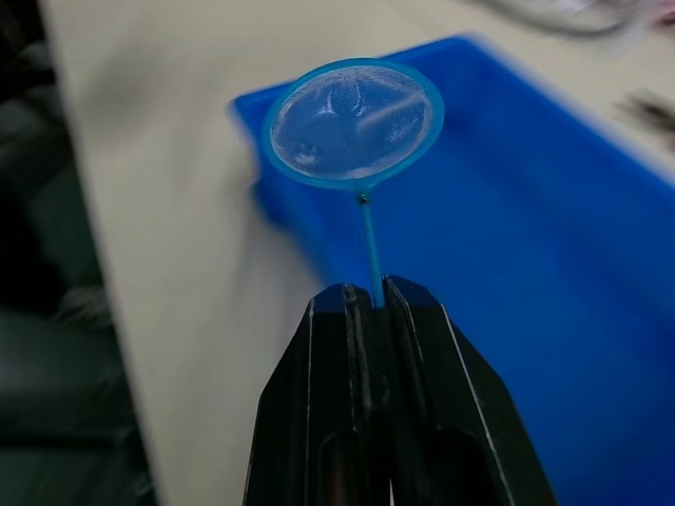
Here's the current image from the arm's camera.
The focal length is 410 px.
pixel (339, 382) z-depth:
6 centimeters
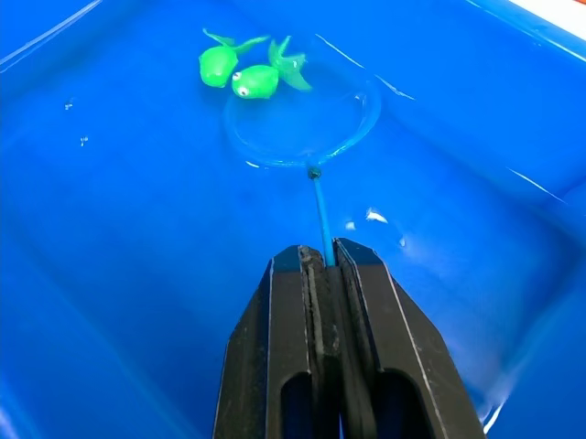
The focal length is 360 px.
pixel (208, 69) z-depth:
17 centimeters
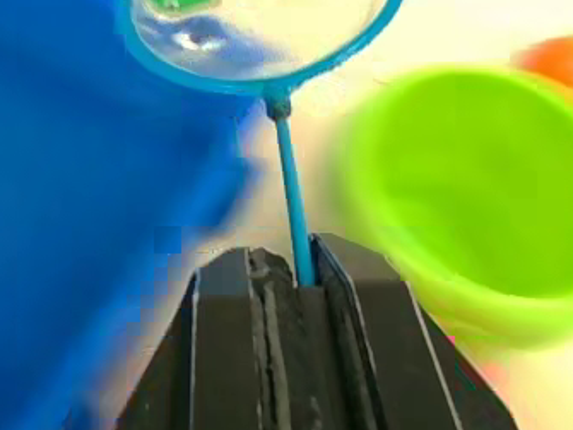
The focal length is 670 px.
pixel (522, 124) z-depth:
28 centimeters
